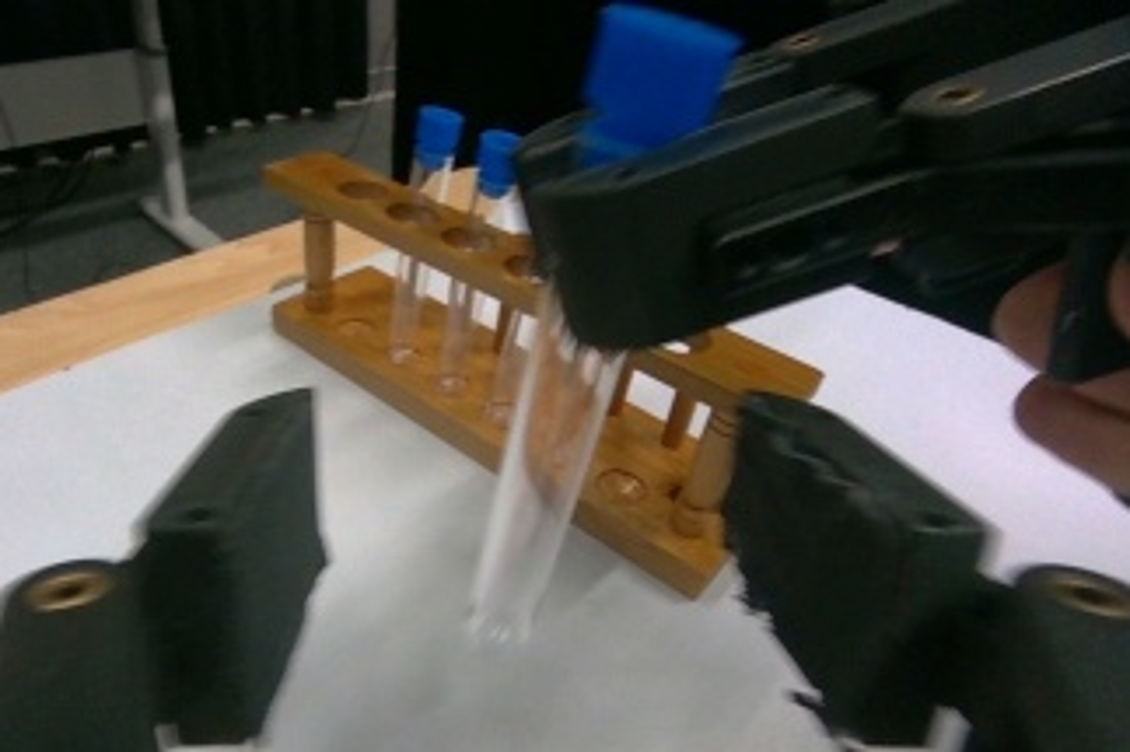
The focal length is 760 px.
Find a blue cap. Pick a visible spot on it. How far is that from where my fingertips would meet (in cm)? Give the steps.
Where the fingertips would meet: at (519, 471), depth: about 11.4 cm
Blue cap: at (662, 57), depth: about 8.6 cm
Ahead = object depth - fingertip depth = 8.6 - 11.4 = -2.8 cm
Right of the fingertips: about 1.4 cm
Down from the fingertips: about -4.9 cm
Total distance = sqrt(ahead^2 + right^2 + down^2) = sqrt((-2.8)^2 + 1.4^2 + (-4.9)^2) = 5.8 cm
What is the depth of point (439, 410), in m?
0.33
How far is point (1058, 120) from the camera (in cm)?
7.8
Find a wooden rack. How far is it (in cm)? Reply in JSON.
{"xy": [659, 473], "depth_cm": 30.4}
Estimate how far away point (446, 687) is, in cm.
23.9
